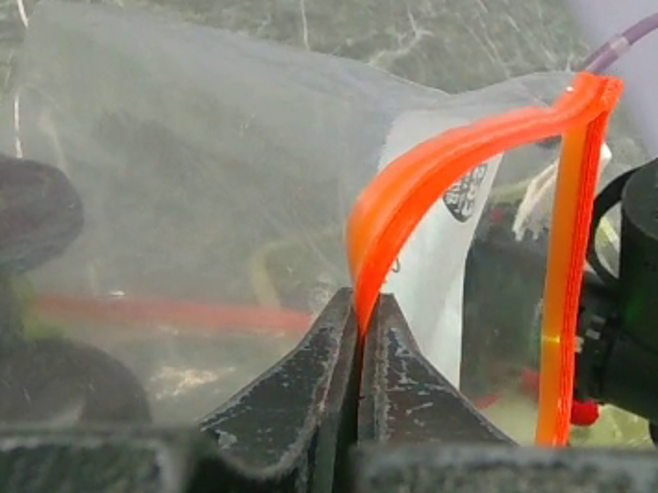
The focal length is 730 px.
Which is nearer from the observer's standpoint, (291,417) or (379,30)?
(291,417)

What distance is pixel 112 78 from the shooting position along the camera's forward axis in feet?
1.56

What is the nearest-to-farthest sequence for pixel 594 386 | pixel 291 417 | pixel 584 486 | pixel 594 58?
pixel 584 486 < pixel 291 417 < pixel 594 386 < pixel 594 58

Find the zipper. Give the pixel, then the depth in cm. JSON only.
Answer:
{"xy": [445, 154], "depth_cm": 13.8}

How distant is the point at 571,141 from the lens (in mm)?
188

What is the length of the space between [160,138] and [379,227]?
14.35 inches

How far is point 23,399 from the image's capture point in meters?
0.36

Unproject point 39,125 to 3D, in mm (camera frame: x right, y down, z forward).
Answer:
(-174, -74, 455)

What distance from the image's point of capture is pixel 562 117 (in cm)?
17.0

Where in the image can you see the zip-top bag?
[178, 108]

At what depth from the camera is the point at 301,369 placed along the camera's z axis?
104 millimetres

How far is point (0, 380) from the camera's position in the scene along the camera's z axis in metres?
0.37

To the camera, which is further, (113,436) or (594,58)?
(594,58)

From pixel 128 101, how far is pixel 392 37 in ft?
0.92

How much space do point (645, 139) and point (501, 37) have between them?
229 mm

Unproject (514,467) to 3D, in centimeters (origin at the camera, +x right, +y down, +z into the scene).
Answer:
(0.9, 1.1, 3.5)

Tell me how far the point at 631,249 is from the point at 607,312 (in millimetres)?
60

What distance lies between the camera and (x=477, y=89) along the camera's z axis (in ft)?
2.23

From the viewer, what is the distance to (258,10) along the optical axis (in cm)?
60.0
